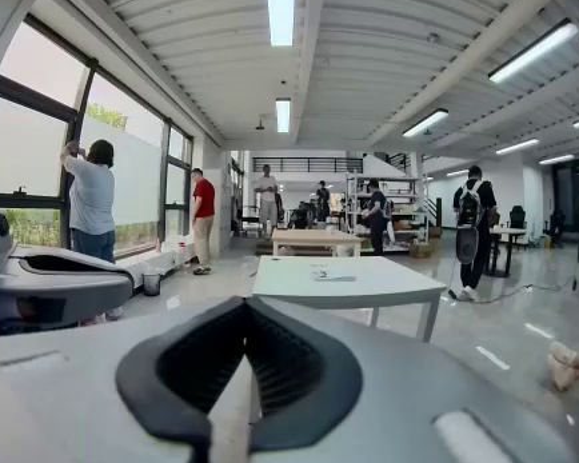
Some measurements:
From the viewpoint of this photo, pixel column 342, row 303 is 74 centimeters away.
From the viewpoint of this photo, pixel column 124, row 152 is 185 centimeters away.
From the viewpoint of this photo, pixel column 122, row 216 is 198 centimeters away.
